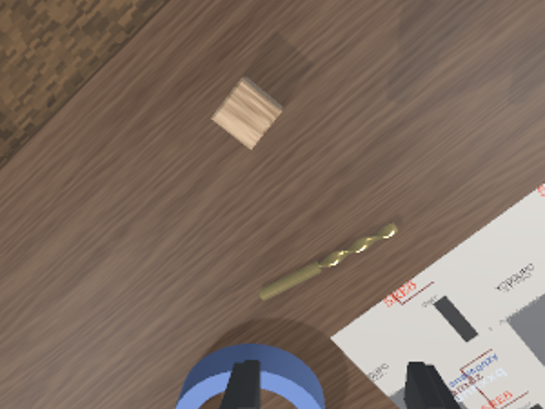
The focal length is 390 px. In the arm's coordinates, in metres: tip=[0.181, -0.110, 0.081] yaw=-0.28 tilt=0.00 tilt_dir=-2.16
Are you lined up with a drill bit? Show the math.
Drill bit: at (326, 262)
Going straight down, the gripper lands at: (314, 251)
Gap right in the image ~ 0.008 m
Gap up in the image ~ -0.005 m
Image right, in the arm's axes = (cos(yaw), sin(yaw)) = (cos(-0.28), sin(-0.28)) = (0.961, -0.276)
Image up, in the arm's axes = (-sin(yaw), cos(yaw)) = (0.276, 0.961)
Move = gap right * image right + gap up * image up = 0.008 * (0.961, -0.276) + (-0.005) * (0.276, 0.961) = (0.006, -0.007) m
Target = tip + move = (0.181, -0.110) + (0.006, -0.007) = (0.187, -0.117) m
Distance to move = sqrt(0.006**2 + (-0.007)**2) = 0.009 m
Lined up (within 0.02 m)? 0.009 < 0.02, so yes
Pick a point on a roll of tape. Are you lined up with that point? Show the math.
Roll of tape: at (277, 377)
Going straight down, the gripper lands at: (314, 251)
Gap right in the image ~ -0.022 m
Gap up in the image ~ -0.073 m
Image right, in the arm's axes = (cos(yaw), sin(yaw)) = (cos(-0.28), sin(-0.28)) = (0.961, -0.276)
Image up, in the arm's axes = (-sin(yaw), cos(yaw)) = (0.276, 0.961)
Move = gap right * image right + gap up * image up = -0.022 * (0.961, -0.276) + (-0.073) * (0.276, 0.961) = (-0.041, -0.064) m
Target = tip + move = (0.181, -0.110) + (-0.041, -0.064) = (0.140, -0.174) m
Distance to move = sqrt((-0.041)**2 + (-0.064)**2) = 0.076 m
Lined up (within 0.02 m)? 0.076 >= 0.02, so no
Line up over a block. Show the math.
Block: at (247, 113)
Going straight down, the gripper lands at: (314, 251)
Gap right in the image ~ -0.037 m
Gap up in the image ~ 0.086 m
Image right, in the arm's axes = (cos(yaw), sin(yaw)) = (cos(-0.28), sin(-0.28)) = (0.961, -0.276)
Image up, in the arm's axes = (-sin(yaw), cos(yaw)) = (0.276, 0.961)
Move = gap right * image right + gap up * image up = -0.037 * (0.961, -0.276) + 0.086 * (0.276, 0.961) = (-0.012, 0.093) m
Target = tip + move = (0.181, -0.110) + (-0.012, 0.093) = (0.169, -0.017) m
Distance to move = sqrt((-0.012)**2 + 0.093**2) = 0.094 m
Lined up before the move (within 0.02 m)? 0.094 >= 0.02, so no
